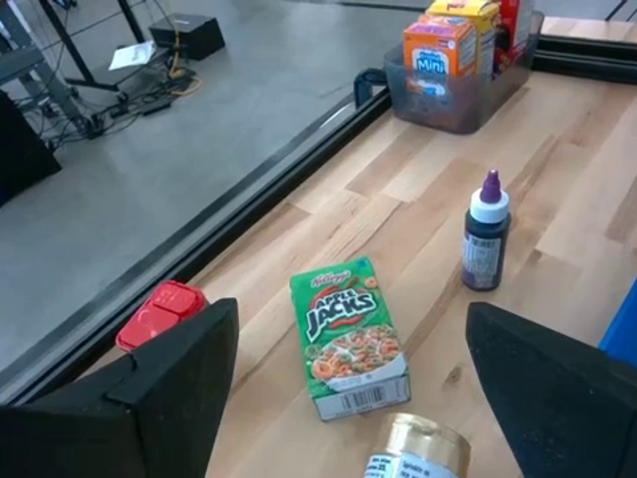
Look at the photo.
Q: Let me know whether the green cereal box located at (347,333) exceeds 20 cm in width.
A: no
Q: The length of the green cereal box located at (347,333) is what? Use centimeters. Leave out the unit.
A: 12.4
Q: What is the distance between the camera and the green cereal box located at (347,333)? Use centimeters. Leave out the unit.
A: 33.1
